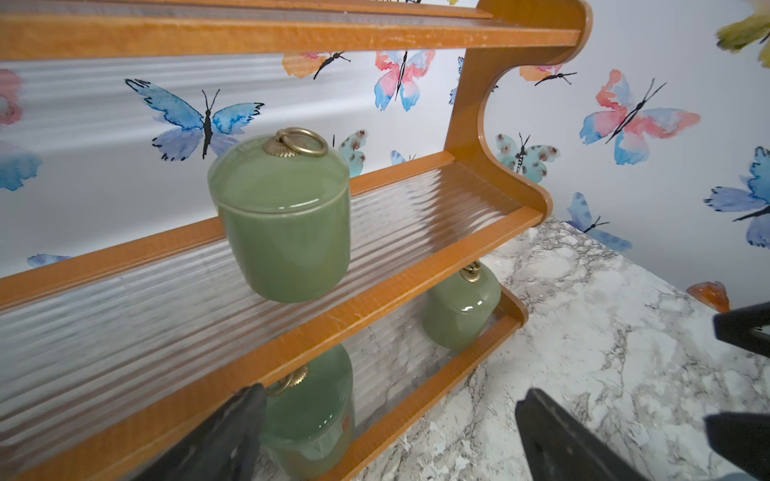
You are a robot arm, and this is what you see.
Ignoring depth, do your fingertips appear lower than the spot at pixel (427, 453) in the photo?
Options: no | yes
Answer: no
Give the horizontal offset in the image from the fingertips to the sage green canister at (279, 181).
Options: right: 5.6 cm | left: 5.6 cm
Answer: left: 5.6 cm
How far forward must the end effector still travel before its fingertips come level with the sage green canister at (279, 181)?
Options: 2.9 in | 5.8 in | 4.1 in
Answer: 2.9 in
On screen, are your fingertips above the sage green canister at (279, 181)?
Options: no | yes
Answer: no
